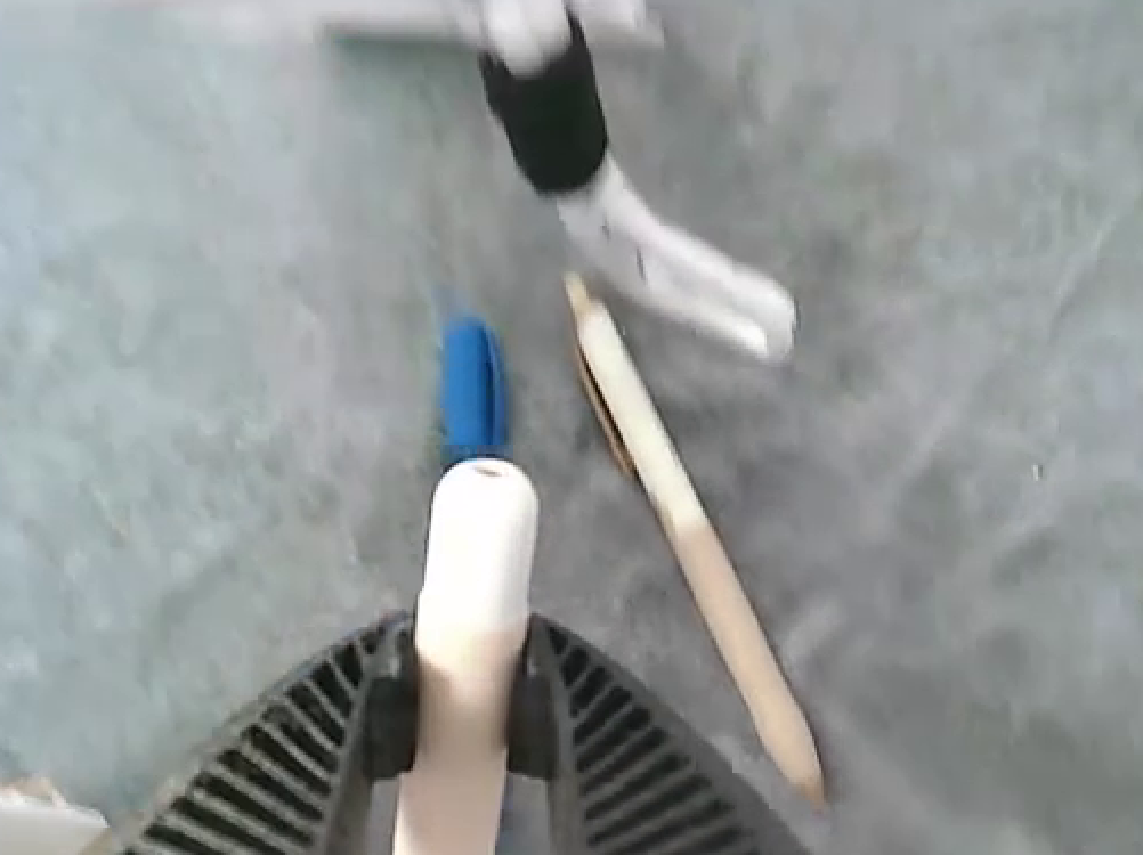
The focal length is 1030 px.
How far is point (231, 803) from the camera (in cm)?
9.7
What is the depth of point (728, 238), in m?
0.29
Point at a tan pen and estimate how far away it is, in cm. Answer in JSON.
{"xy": [612, 379], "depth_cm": 27.1}
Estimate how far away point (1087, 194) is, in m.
0.27
